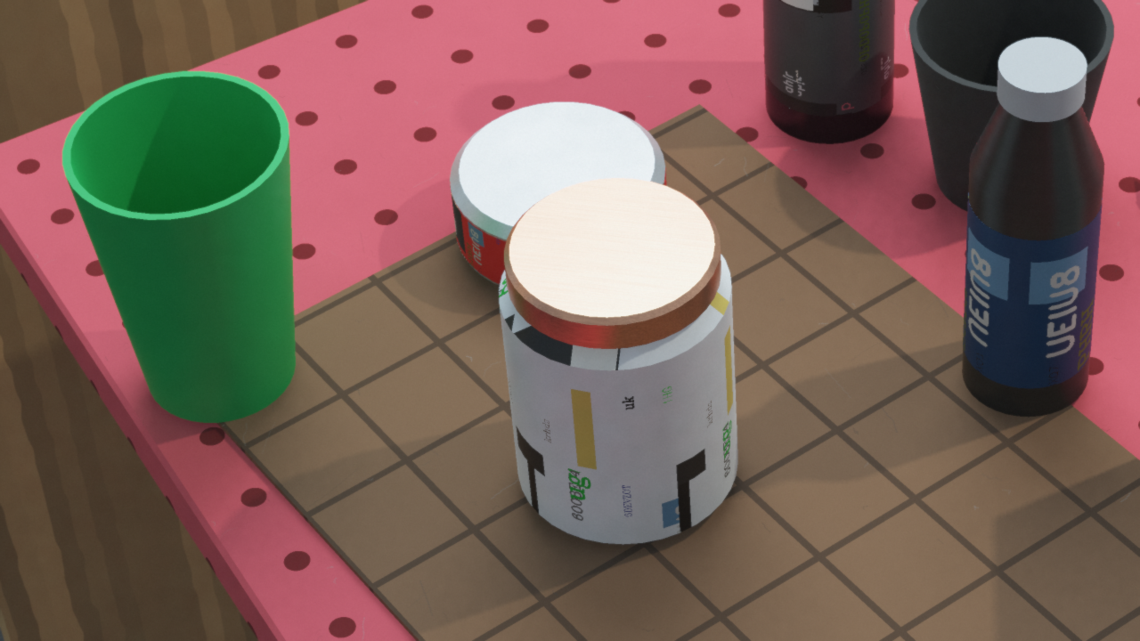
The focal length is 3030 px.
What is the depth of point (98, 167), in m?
1.114
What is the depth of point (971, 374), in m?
1.126
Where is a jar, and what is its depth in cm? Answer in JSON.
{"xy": [620, 361], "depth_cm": 102.1}
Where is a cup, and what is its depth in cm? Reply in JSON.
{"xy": [199, 263], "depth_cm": 107.8}
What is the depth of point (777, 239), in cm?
120.1
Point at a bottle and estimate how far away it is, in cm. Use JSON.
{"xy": [1033, 236], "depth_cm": 106.0}
